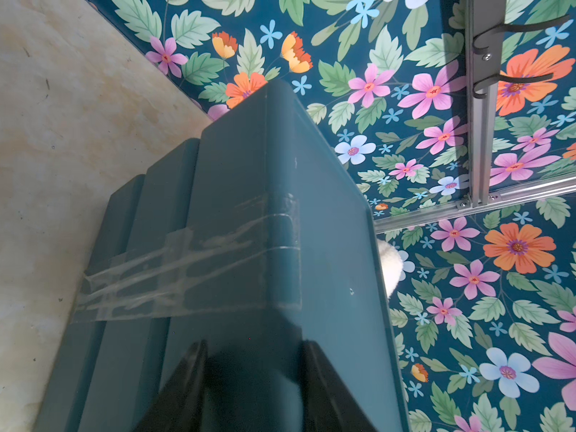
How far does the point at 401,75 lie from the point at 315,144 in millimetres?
355

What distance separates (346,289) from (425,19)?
396 mm

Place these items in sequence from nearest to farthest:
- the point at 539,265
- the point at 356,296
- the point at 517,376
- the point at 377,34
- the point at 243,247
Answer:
the point at 243,247 → the point at 356,296 → the point at 377,34 → the point at 517,376 → the point at 539,265

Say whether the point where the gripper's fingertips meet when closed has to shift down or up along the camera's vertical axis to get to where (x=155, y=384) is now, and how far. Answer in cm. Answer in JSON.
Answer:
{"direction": "down", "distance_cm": 2.4}

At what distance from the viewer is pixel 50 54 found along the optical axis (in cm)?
21.8

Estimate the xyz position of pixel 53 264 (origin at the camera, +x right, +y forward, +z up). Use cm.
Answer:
(-20.5, 18.5, -3.9)

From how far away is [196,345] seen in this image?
86mm

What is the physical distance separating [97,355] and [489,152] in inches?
28.04

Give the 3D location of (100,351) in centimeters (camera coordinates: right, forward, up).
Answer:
(-11.8, 13.6, -7.9)

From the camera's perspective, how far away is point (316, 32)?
0.36 meters

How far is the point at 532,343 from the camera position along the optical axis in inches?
23.16

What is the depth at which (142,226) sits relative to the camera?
0.532 feet

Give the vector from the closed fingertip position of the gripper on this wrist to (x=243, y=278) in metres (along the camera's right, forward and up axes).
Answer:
(-0.006, 0.003, 0.027)

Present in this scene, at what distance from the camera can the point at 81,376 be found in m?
0.14

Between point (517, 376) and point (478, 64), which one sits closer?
point (478, 64)

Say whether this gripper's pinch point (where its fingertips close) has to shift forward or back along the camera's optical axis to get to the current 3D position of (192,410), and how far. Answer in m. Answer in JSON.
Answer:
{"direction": "back", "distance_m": 0.022}

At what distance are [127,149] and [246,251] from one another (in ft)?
0.84

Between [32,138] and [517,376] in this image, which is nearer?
[32,138]

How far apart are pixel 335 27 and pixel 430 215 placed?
23.19 inches

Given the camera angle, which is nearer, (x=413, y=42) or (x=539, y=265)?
(x=413, y=42)

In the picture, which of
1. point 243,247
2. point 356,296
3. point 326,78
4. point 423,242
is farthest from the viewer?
point 423,242

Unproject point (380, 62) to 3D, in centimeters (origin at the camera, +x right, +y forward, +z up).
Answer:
(14.3, 41.0, 23.0)

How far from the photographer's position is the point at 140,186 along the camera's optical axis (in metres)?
0.19

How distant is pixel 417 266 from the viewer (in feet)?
2.50

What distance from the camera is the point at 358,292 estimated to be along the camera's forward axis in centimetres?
18.1

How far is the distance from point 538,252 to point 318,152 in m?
0.73

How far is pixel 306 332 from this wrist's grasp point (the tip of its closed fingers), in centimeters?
2.6
